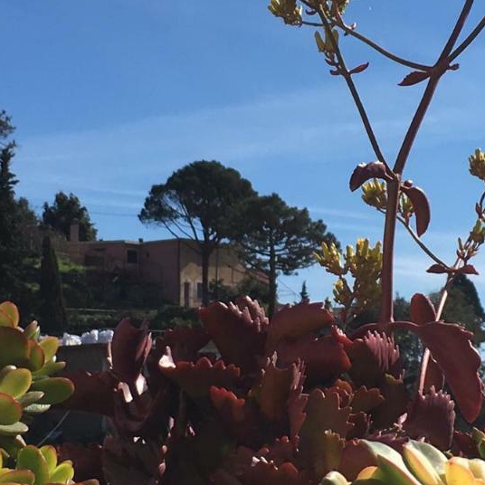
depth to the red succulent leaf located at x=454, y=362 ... 5 feet
